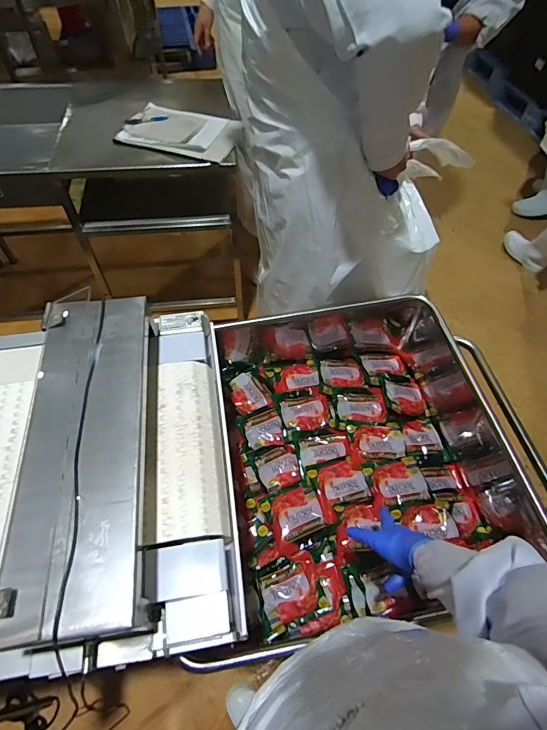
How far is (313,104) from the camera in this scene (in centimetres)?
74.2

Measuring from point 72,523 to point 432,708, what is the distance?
43.8cm

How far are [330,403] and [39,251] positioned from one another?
1697mm

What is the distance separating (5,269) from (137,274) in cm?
73.4

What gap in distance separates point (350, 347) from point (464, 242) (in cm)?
138.3

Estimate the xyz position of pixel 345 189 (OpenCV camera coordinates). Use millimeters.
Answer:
(142, -347, 811)

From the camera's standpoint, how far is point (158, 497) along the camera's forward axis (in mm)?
604

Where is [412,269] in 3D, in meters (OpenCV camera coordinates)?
(0.322, -0.221, 0.948)

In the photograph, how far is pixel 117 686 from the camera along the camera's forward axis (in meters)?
1.098

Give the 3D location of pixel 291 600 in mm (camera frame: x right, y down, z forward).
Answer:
(38, 485, 845)

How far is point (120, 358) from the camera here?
634 mm

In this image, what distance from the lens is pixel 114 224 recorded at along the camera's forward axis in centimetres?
133.8

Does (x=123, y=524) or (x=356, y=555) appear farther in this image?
(x=356, y=555)

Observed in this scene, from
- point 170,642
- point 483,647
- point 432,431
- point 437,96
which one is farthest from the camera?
point 437,96

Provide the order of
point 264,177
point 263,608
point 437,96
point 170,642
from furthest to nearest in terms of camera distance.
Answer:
1. point 437,96
2. point 264,177
3. point 263,608
4. point 170,642

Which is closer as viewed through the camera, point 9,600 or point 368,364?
point 9,600

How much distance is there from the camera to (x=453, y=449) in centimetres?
104.7

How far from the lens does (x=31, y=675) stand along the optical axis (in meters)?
0.501

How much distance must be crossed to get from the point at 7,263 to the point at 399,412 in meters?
2.004

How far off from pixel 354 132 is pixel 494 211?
77.27 inches

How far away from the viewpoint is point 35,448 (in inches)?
21.17

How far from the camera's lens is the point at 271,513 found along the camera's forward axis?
0.927m

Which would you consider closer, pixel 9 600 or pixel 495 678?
pixel 495 678
